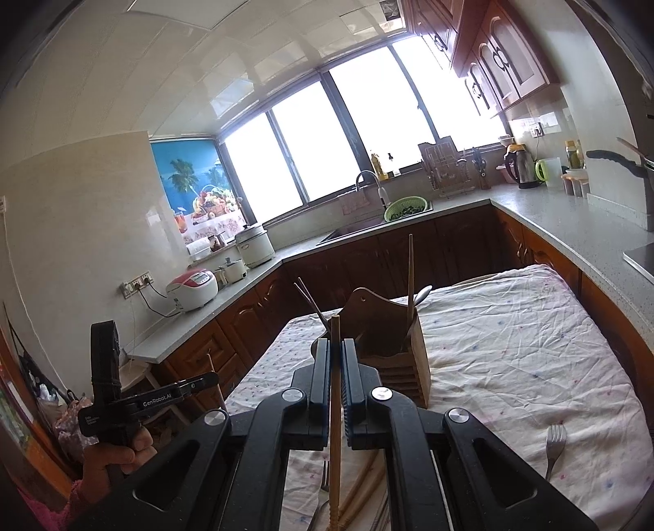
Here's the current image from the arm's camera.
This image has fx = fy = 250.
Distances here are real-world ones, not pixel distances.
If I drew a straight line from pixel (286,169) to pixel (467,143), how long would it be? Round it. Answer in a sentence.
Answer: I'd say 1.7 m.
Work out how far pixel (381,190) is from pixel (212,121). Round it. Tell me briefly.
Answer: 1.8 m or so.
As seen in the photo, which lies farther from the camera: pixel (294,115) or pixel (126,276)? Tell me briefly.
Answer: Pixel (294,115), I'd say.
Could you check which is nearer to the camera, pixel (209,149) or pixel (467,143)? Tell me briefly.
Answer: Going with pixel (467,143).
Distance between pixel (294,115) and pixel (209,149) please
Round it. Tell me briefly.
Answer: Roughly 1.0 m.
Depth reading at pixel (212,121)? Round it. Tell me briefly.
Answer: Around 1.9 m.
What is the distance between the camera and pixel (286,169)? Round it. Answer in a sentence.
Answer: Its depth is about 2.3 m.
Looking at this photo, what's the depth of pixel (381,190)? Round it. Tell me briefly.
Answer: Roughly 1.7 m from the viewpoint.
